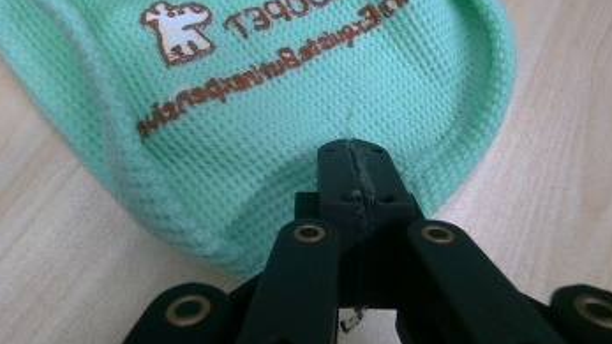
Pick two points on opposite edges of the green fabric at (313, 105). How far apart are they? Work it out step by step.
True size ≈ 12.2 cm
Endpoints: (39, 105), (505, 105)
Size in pixels = 505 − 39 = 466 px
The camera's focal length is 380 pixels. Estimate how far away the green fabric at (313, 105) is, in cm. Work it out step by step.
Distance from the camera = focal length × true size ÷ size in pixels = 380 × 12.2 ÷ 466 = 9.9 cm
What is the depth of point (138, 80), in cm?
9.2
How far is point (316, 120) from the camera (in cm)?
9.9
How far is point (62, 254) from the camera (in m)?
0.10
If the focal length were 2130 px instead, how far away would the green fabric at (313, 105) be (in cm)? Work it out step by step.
Distance from the camera = focal length × true size ÷ size in pixels = 2130 × 12.2 ÷ 466 = 55.8 cm
